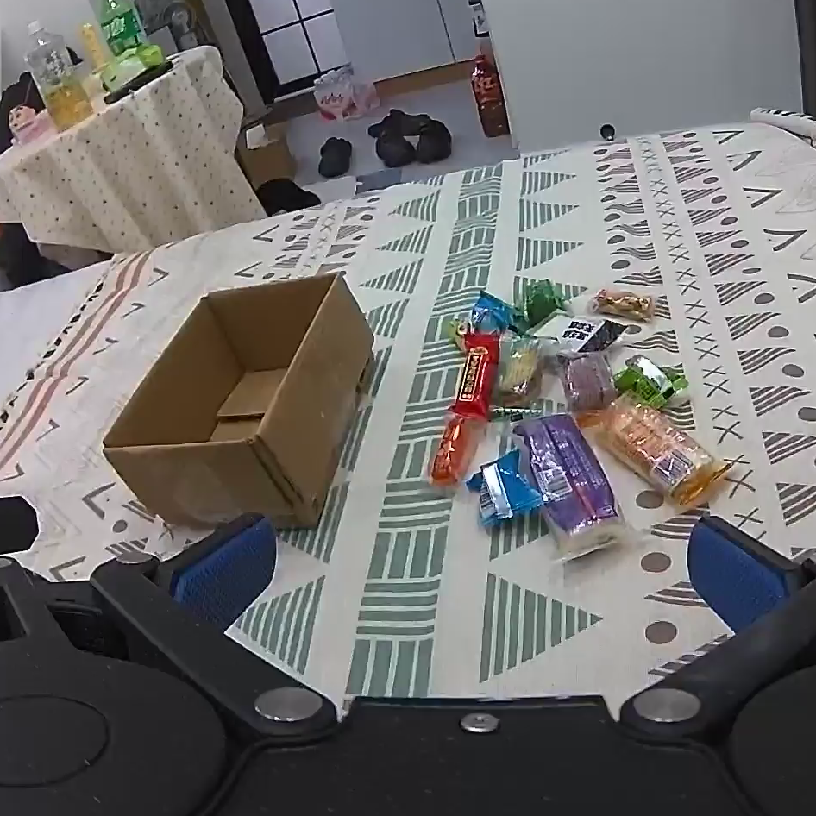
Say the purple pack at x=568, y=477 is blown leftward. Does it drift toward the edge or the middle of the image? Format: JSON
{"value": "the middle"}
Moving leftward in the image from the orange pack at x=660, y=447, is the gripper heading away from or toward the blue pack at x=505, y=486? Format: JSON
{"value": "toward"}
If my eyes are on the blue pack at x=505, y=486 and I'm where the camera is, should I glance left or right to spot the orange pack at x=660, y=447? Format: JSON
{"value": "right"}
